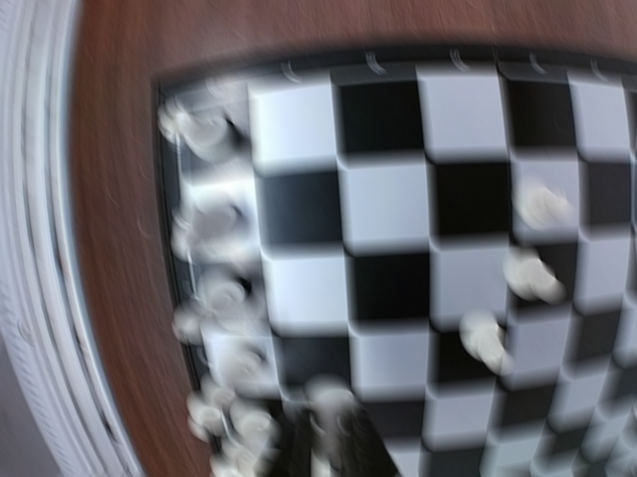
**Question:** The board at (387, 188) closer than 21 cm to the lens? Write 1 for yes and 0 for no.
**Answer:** 1

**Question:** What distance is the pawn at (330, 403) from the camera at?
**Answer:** The pawn at (330, 403) sits about 9.0 cm away.

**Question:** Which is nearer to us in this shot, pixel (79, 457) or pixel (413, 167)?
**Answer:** Going with pixel (413, 167).

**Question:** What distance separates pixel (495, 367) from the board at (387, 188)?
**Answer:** I get 7.3 cm.

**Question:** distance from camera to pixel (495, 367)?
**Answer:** Roughly 9.8 cm from the viewpoint.

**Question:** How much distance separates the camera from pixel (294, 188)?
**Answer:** Roughly 12.2 cm.

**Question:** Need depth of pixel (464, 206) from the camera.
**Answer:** That's 11.4 cm.

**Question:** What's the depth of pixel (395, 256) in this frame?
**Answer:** It's about 12.1 cm away.

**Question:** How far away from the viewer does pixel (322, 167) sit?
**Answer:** Around 12.0 cm.

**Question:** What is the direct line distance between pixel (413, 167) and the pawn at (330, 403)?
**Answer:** Best guess: 8.3 cm.

